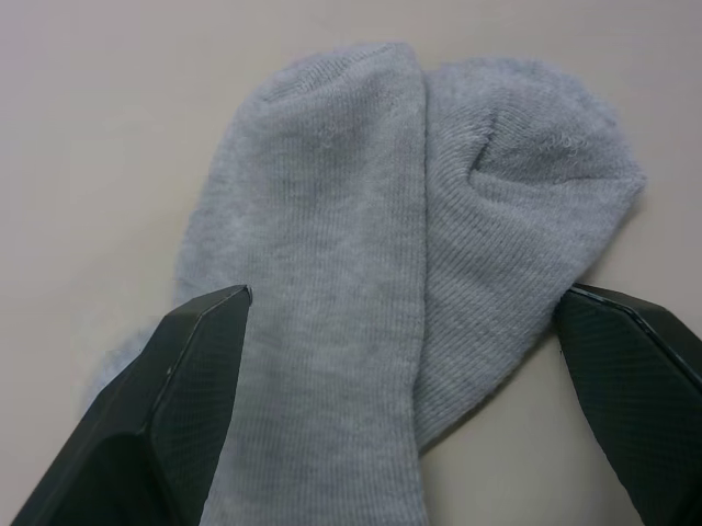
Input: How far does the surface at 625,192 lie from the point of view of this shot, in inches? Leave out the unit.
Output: 3.6
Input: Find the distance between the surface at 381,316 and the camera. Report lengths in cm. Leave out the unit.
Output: 9.4
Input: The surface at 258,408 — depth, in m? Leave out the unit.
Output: 0.096
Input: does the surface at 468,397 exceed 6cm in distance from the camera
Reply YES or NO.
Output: YES.
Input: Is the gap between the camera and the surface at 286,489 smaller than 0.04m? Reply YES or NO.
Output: NO.
